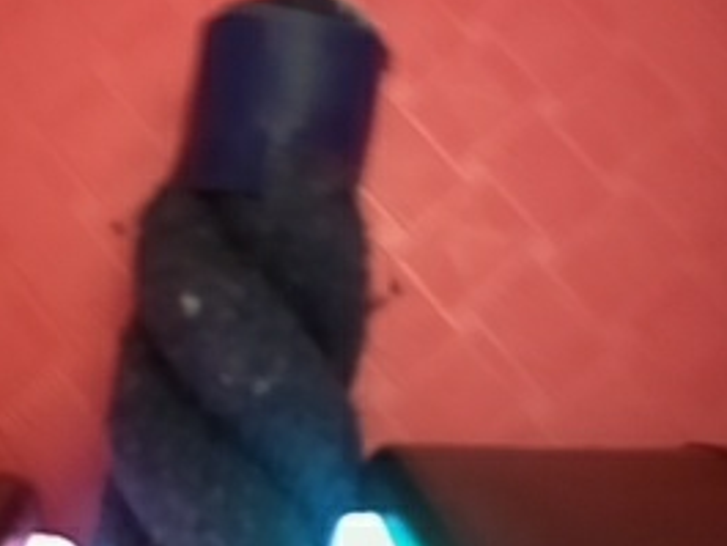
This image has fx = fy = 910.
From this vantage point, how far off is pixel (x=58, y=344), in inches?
Around 2.8 in.
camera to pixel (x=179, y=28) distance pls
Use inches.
Around 3.0 in.
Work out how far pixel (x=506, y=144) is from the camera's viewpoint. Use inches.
Around 3.1 in.
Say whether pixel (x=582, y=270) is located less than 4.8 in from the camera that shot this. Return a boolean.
True
